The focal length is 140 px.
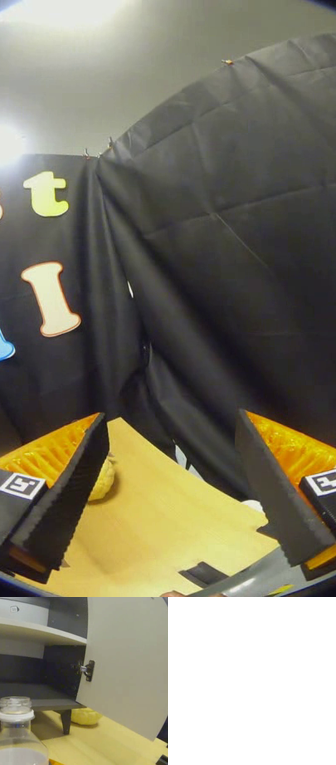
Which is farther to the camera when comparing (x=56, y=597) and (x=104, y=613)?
(x=56, y=597)

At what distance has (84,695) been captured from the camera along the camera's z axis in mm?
406

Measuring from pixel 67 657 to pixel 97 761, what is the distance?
38.7 cm

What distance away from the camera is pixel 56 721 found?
0.52 m

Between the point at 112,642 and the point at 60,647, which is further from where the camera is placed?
the point at 60,647

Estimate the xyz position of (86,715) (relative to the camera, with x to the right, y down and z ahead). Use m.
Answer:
(0.016, 0.148, 0.529)

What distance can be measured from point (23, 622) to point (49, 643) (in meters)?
0.25

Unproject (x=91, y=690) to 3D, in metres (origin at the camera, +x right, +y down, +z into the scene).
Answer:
(0.021, 0.029, 0.393)

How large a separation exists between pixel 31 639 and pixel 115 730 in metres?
0.56

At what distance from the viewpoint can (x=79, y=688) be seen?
42.2 cm

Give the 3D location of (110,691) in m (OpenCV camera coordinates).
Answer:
(0.069, 0.028, 0.351)

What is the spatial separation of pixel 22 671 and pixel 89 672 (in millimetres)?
308

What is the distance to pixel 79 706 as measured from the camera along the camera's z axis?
1.337ft

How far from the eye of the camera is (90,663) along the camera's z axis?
0.40m

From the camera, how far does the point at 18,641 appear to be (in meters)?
0.49

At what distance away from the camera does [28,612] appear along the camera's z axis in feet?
1.70

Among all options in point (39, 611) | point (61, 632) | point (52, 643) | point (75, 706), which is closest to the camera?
point (61, 632)

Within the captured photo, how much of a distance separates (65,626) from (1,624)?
0.31 metres

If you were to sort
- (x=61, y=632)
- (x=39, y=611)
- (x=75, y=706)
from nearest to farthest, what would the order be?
(x=61, y=632) < (x=75, y=706) < (x=39, y=611)

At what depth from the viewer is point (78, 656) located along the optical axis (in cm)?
43.7

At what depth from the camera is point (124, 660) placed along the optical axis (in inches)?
12.96

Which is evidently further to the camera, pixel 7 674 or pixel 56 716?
pixel 56 716

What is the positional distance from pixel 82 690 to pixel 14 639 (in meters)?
0.33
